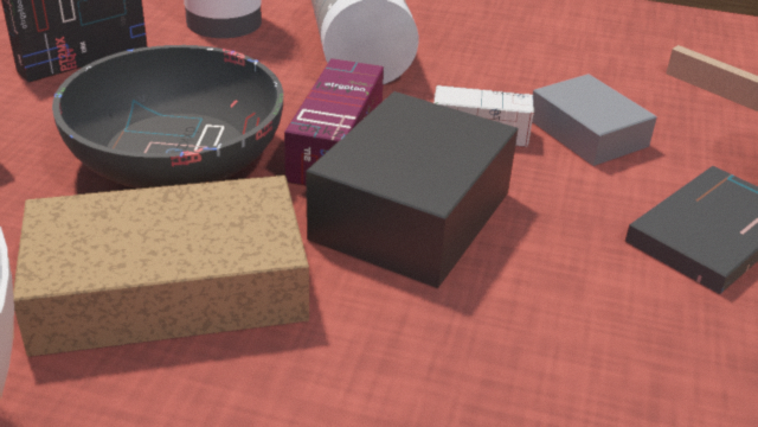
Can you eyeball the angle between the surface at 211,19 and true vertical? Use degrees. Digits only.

1

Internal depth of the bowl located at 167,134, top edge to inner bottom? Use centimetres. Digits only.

3

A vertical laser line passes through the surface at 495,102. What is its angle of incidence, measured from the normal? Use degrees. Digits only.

2

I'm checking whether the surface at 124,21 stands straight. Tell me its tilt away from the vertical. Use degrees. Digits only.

0

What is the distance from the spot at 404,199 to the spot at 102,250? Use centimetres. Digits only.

13

